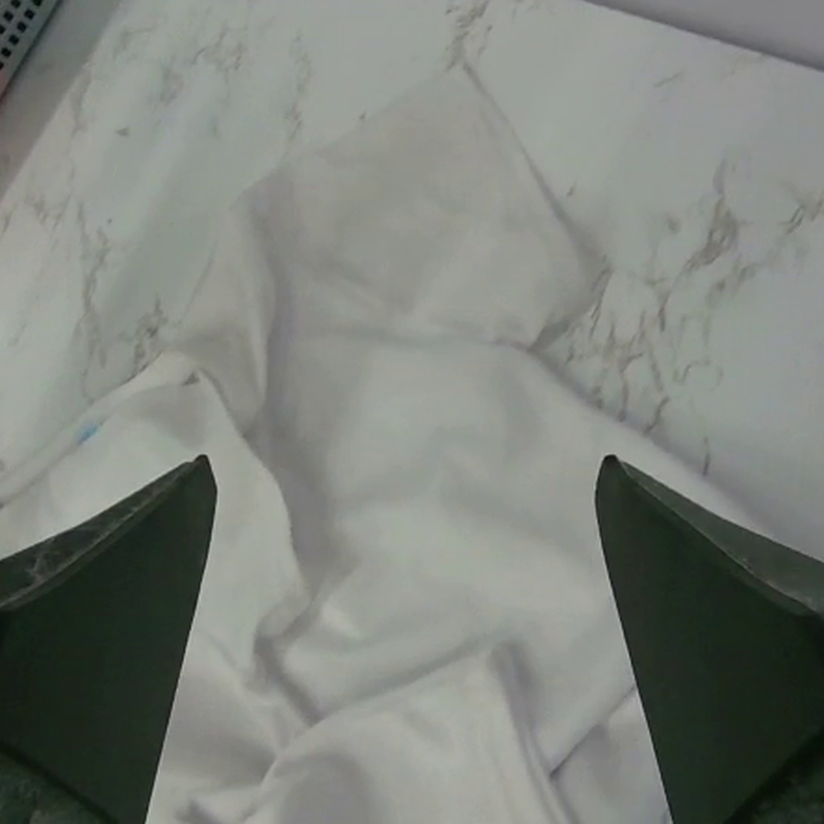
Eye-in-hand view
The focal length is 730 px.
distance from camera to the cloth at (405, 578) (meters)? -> ~0.338 meters.
